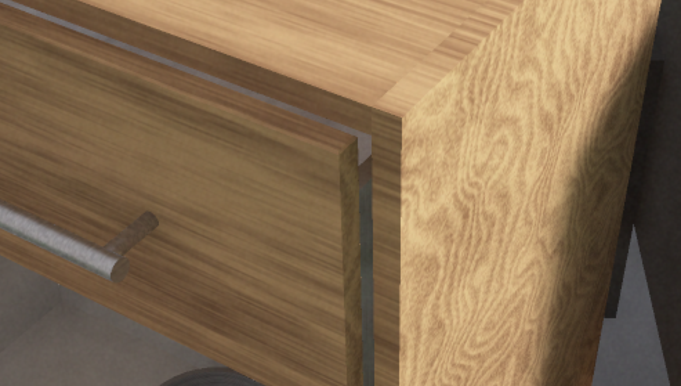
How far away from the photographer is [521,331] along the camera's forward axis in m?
0.59

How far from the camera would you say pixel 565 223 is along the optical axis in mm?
595

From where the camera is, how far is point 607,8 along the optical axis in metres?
0.53

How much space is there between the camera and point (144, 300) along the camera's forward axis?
512 millimetres

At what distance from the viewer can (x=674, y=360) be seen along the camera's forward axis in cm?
76.1

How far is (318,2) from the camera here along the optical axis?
43.3 cm

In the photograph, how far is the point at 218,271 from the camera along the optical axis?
0.47 metres

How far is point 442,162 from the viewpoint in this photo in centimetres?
41.6
